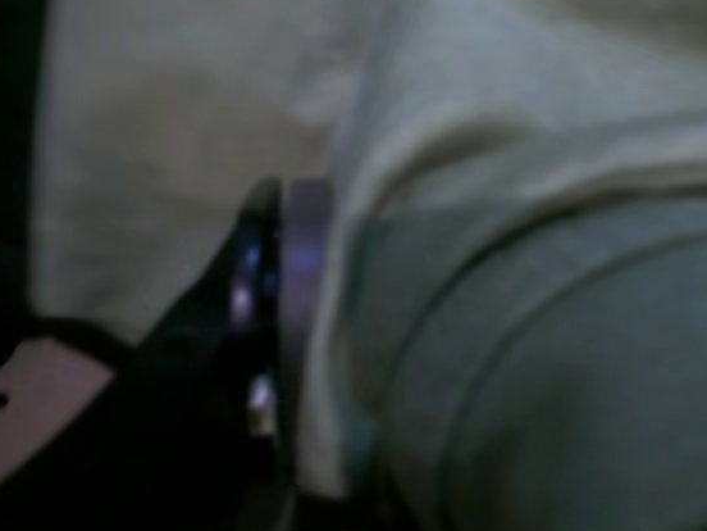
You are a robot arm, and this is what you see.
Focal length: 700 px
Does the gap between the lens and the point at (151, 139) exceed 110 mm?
yes
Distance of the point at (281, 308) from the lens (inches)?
About 3.6 in.
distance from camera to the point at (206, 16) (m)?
Its depth is about 0.213 m.
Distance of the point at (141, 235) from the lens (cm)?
Roughly 23.9 cm from the viewpoint.
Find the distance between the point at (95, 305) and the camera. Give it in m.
0.253 m from the camera.
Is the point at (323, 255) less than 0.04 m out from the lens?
no
